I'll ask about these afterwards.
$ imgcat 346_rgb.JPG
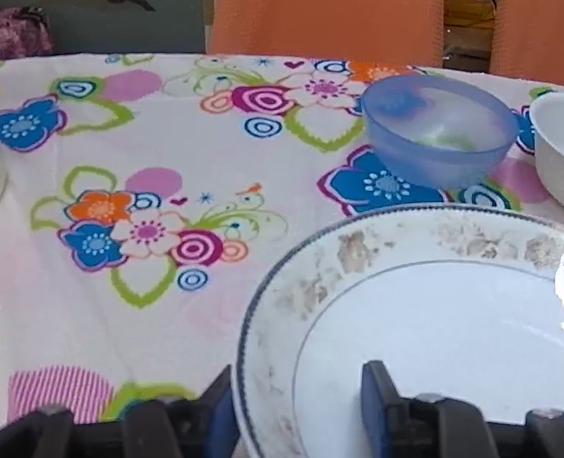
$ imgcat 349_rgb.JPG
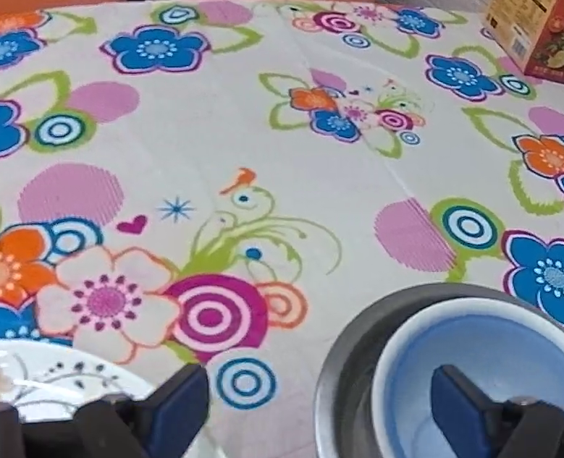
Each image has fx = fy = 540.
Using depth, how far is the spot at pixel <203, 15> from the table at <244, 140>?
about 19.1 cm
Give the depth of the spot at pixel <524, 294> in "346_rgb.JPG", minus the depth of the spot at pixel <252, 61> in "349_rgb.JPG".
-24.1 cm
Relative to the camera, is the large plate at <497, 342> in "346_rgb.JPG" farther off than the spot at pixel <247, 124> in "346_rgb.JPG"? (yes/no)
no
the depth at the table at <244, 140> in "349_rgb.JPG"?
about 35.8 cm
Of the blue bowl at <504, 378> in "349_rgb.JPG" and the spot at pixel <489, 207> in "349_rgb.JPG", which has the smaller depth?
the blue bowl at <504, 378> in "349_rgb.JPG"
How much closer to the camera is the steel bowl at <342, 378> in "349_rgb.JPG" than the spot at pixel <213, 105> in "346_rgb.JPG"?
20.0 cm
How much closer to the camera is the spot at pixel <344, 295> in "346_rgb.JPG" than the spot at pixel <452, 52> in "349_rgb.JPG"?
33.7 cm
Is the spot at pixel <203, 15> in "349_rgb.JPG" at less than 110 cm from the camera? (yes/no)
yes
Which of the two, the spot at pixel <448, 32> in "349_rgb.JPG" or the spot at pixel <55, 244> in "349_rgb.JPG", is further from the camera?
the spot at pixel <448, 32> in "349_rgb.JPG"
